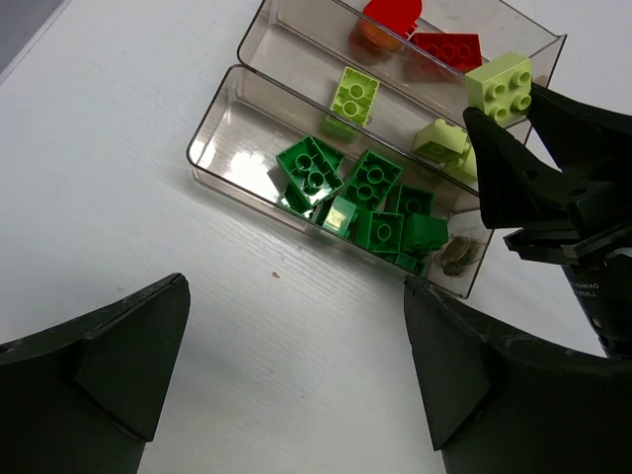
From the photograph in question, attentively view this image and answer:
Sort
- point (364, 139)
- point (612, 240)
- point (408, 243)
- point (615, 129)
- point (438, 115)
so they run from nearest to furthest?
point (612, 240)
point (615, 129)
point (364, 139)
point (408, 243)
point (438, 115)

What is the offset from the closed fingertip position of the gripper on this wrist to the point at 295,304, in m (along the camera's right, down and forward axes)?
(-0.005, 0.037, 0.176)

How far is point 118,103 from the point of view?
304 mm

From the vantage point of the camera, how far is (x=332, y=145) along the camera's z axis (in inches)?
12.69

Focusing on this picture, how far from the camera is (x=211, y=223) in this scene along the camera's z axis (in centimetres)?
31.5

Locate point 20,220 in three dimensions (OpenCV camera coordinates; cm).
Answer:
(-21.5, -1.5, 28.6)

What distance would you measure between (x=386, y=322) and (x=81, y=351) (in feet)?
0.952

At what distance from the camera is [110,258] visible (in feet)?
0.975

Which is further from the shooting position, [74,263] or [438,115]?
[438,115]

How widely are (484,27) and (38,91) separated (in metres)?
0.375

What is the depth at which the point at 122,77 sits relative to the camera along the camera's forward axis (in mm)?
306

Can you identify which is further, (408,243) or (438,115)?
(438,115)

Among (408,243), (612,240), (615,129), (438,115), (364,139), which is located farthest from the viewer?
(438,115)

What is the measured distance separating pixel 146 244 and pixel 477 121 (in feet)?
0.829

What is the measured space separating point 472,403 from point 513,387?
19mm

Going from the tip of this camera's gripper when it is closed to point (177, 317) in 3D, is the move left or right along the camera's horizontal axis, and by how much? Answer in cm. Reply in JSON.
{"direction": "left", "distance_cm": 4.2}

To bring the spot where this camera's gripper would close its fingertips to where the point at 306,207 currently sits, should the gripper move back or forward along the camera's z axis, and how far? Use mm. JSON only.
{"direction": "forward", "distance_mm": 154}

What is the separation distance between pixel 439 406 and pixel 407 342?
0.248 meters

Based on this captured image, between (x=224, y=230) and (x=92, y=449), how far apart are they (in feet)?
0.782

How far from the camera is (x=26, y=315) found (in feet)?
0.930

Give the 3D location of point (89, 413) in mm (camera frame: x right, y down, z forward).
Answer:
(-48, 38, 84)

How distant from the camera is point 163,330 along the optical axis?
0.125 metres

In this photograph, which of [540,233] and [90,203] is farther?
[90,203]

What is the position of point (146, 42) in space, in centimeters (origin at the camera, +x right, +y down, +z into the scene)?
(-13.1, -16.0, 31.1)

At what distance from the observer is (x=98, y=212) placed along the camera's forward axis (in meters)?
0.297

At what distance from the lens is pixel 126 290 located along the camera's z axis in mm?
299

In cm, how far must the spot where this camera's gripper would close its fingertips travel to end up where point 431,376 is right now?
5.9
